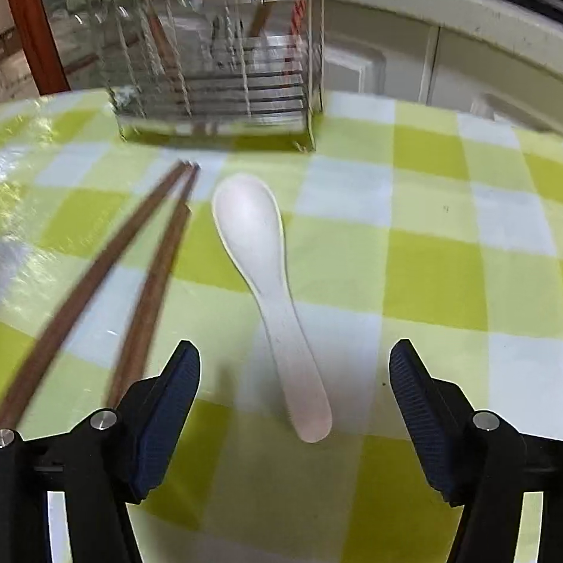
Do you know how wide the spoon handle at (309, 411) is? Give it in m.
Roughly 0.017m
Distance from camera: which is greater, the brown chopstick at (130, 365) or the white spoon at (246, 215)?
The white spoon
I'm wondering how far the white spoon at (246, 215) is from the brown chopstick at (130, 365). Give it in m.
Roughly 0.104m
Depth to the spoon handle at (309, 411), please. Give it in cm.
Roughly 14.4cm
